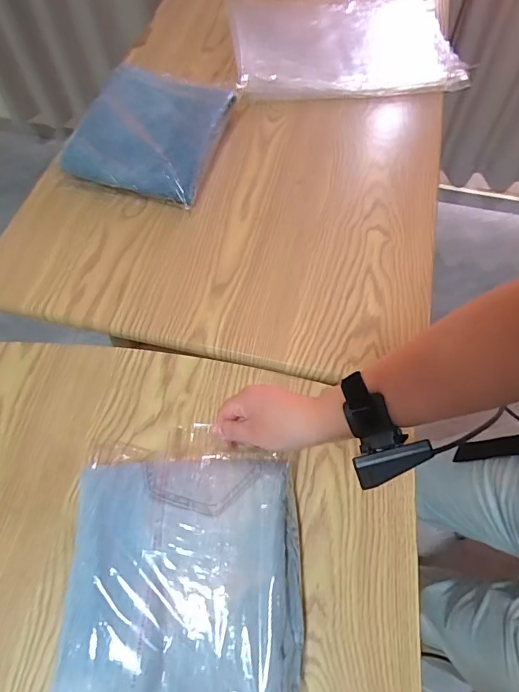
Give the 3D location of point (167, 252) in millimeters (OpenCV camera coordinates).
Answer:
(-126, -128, 598)

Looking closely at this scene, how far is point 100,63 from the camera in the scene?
1387mm

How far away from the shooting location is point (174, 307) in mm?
550

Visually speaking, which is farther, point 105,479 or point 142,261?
point 142,261

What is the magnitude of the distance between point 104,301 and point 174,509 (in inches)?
11.20

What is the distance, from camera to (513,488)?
1.666 ft

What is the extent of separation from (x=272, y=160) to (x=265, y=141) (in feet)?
0.177

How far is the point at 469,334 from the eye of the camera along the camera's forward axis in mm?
338

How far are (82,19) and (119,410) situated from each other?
4.341ft

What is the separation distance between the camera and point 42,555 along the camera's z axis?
425mm

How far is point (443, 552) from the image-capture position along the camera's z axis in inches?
43.34

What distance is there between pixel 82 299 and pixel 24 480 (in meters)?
0.223

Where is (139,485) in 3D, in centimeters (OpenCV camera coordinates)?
(-11.3, 13.0, 40.8)

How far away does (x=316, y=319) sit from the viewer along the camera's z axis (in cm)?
55.0

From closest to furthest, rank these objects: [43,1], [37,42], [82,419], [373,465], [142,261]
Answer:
[373,465], [82,419], [142,261], [43,1], [37,42]

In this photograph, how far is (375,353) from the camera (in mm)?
520

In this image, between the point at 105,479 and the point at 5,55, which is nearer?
the point at 105,479

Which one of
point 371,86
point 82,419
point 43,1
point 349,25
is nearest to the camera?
point 82,419

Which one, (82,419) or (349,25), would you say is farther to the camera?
(349,25)

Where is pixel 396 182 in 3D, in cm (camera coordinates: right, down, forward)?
(21.3, -25.5, 67.8)

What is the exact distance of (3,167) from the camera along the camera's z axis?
173.9 cm

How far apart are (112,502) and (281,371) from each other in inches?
9.12

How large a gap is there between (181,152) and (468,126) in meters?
1.135
